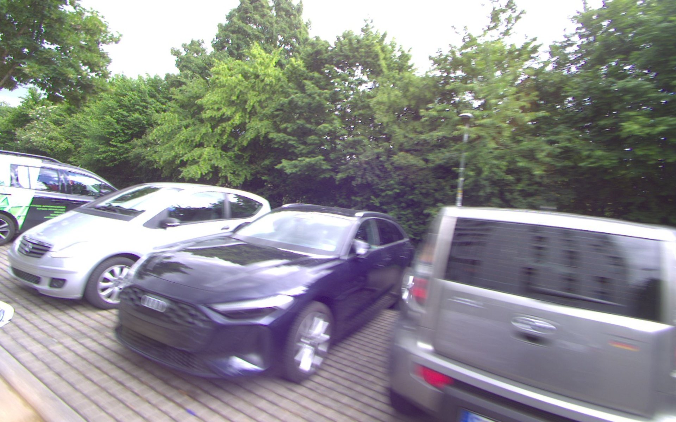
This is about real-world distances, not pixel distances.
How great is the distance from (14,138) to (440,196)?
31112mm

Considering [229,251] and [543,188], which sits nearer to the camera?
[229,251]

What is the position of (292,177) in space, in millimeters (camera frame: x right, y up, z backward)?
(-1690, 1490, -12498)

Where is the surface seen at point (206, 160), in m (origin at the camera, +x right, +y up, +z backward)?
(-4.87, 2.11, -12.72)

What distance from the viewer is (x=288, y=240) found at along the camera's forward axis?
17.0 feet

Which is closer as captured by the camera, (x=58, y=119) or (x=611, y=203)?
(x=611, y=203)

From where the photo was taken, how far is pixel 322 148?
13219mm

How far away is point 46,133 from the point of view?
22895 mm

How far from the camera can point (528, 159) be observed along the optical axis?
30.0 feet

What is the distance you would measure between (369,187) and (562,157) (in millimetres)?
5532

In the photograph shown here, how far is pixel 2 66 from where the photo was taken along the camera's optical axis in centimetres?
1061

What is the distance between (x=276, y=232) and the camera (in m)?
5.18

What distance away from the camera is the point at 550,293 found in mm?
2111

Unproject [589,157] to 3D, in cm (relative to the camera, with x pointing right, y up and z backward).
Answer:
(550, 134, -763)

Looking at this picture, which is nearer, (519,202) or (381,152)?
(519,202)

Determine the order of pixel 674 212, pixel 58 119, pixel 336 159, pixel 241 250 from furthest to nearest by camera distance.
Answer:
pixel 58 119, pixel 336 159, pixel 674 212, pixel 241 250

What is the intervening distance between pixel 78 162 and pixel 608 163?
25.2 meters

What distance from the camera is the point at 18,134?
22540 mm

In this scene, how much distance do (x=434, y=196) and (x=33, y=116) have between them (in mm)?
27509

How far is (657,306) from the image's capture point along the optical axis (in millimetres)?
1692

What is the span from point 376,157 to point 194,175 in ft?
21.0

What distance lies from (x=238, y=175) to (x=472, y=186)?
8.86 metres

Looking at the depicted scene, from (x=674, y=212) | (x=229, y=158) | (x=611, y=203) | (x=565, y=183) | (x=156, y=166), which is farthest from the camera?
(x=156, y=166)
